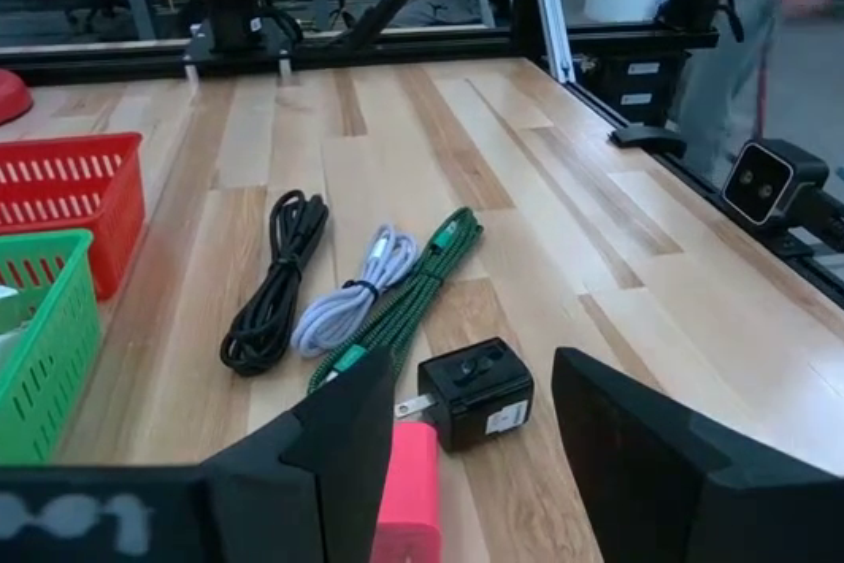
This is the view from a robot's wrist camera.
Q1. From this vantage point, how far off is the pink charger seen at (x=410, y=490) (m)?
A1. Roughly 0.167 metres from the viewpoint.

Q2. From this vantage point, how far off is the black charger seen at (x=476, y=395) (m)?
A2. Roughly 0.202 metres from the viewpoint.

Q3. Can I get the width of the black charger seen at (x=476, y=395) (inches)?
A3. It measures about 1.8 inches.

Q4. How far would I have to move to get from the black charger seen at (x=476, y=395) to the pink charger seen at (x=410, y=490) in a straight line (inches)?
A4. Around 1.9 inches, point to point.

